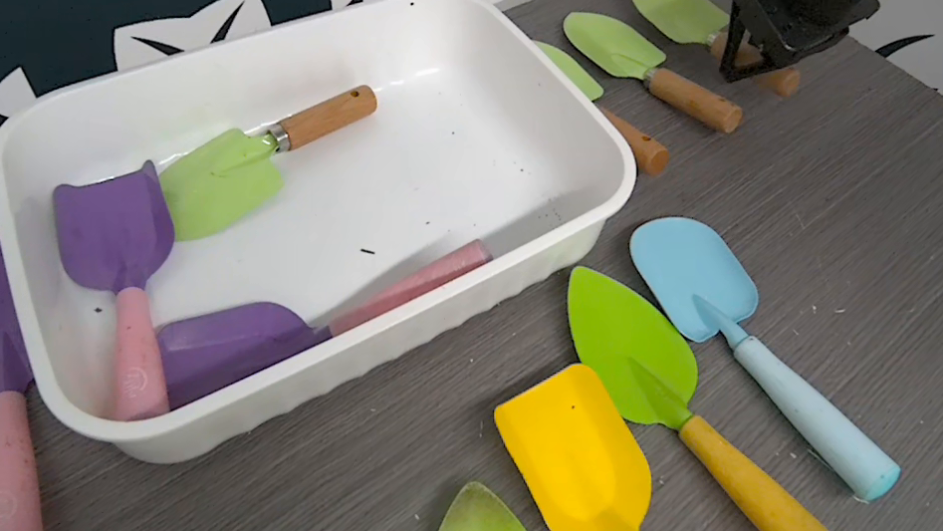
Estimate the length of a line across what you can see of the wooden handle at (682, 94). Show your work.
True size ~ 8.4 cm
Edges: (648, 76), (739, 124)
Apparent size = sqrt((739 - 648)**2 + (124 - 76)**2) = 103 px
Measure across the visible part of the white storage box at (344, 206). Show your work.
True size ~ 35.8 cm
Edges: (17, 307), (609, 126)
Apparent size = sqrt((609 - 17)**2 + (307 - 126)**2) = 619 px
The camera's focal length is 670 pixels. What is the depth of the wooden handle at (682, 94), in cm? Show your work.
Depth = focal length * true size / apparent size = 670 * 8.4 / 103 = 54.6 cm
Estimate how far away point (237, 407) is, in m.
0.32
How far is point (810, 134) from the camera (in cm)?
57.1
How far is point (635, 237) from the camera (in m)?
0.47
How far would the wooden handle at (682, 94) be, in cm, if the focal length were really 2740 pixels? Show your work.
Depth = focal length * true size / apparent size = 2740 * 8.4 / 103 = 223.5 cm
